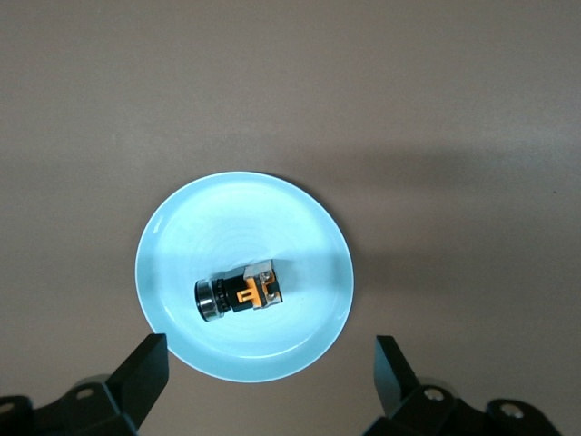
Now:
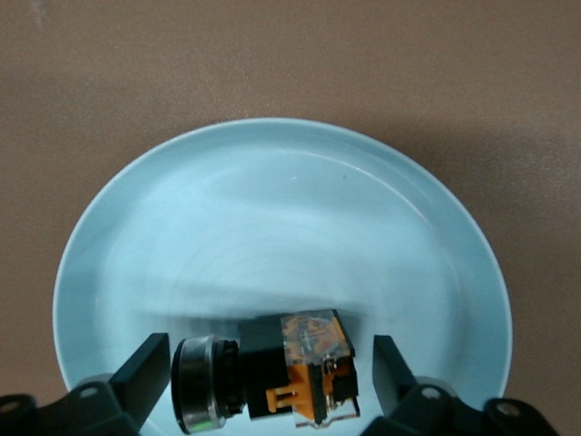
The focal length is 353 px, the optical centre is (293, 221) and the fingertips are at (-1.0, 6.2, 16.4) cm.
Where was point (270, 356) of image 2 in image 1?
[237, 278]
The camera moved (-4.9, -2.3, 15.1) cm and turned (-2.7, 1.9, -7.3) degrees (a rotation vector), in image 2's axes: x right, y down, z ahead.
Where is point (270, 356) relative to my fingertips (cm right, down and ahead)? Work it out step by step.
In image 1: (237, 278)
Lens distortion: small
With the camera's turn undone = (237, 278) rotated by (2.7, -1.9, 7.3) degrees = (220, 253)
Parallax in y = 253 - 356 = -103 px
Pixels from centre = 253 - 221 = 32 px
Depth = (focal length × move down - pixels from centre × move ahead) / parallax = (353 × (-2.3) - 32 × 15.1) / (-103) = (-811.9 - 483.2) / (-103) = -1295.1 / (-103) = 12.6 cm
Right of the camera = (x - centre x) × depth / focal length = (270 - 293) × 12.6 / 353 = -0.8 cm
Down from the camera = (y - centre y) × depth / focal length = (356 - 221) × 12.6 / 353 = 4.8 cm
From the fingertips = (right, down, depth) - fingertips = (-0.8, 4.8, 12.6) - (-1.0, 6.2, 16.4) = (0.2, -1.4, -3.8) cm
Would the fingertips close on that exact spot? maybe
